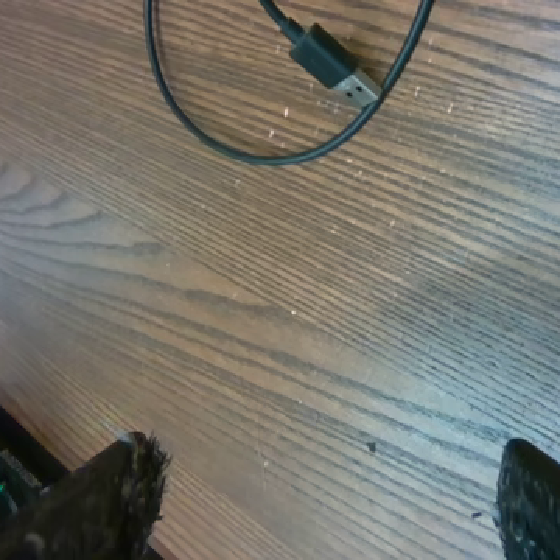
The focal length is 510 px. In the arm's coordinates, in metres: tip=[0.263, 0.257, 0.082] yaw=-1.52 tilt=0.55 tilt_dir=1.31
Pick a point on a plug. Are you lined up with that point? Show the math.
Plug: pixel (321, 55)
Where the gripper would land: (475, 320)
Error right in the image ≈ -0.050 m
Error up in the image ≈ 0.085 m
Image right, in the arm's axes = (cos(yaw), sin(yaw)) = (cos(-1.52), sin(-1.52)) = (0.051, -0.999)
Image up, in the arm's axes = (-sin(yaw), cos(yaw)) = (0.999, 0.051)
Move = error right · image right + error up · image up = -0.050 · (0.051, -0.999) + 0.085 · (0.999, 0.051) = (0.082, 0.054) m
Target = tip + move = (0.263, 0.257) + (0.082, 0.054) = (0.345, 0.311) m
Length of the move = √(0.082² + 0.054²) = 0.098 m
Lined up (within 0.02 m)? 0.098 ≥ 0.02, so no
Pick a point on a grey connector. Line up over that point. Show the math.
Grey connector: pixel (360, 87)
Where the gripper would land: (475, 320)
Error right in the image ≈ -0.042 m
Error up in the image ≈ 0.075 m
Image right, in the arm's axes = (cos(yaw), sin(yaw)) = (cos(-1.52), sin(-1.52)) = (0.051, -0.999)
Image up, in the arm's axes = (-sin(yaw), cos(yaw)) = (0.999, 0.051)
Move = error right · image right + error up · image up = -0.042 · (0.051, -0.999) + 0.075 · (0.999, 0.051) = (0.073, 0.046) m
Target = tip + move = (0.263, 0.257) + (0.073, 0.046) = (0.336, 0.303) m
Length of the move = √(0.073² + 0.046²) = 0.086 m
Lined up before the move (within 0.02 m)? 0.086 ≥ 0.02, so no
